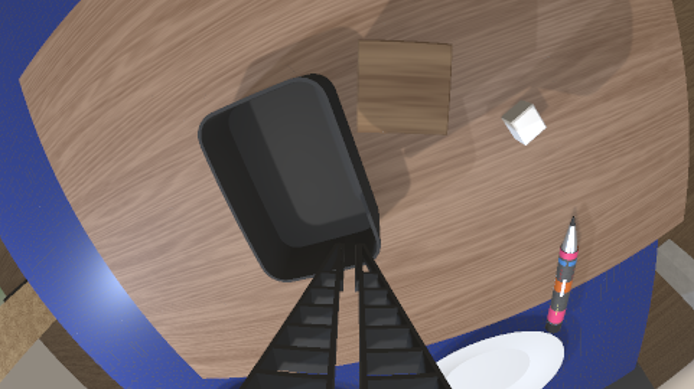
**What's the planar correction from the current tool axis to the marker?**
190 mm right and 71 mm down

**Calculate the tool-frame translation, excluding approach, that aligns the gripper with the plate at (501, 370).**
178 mm right and 220 mm down

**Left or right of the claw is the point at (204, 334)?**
left

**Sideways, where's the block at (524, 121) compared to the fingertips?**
112 mm right

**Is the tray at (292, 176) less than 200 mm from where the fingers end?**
yes

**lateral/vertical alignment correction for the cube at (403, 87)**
26 mm right and 85 mm up

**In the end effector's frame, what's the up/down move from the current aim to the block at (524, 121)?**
66 mm up

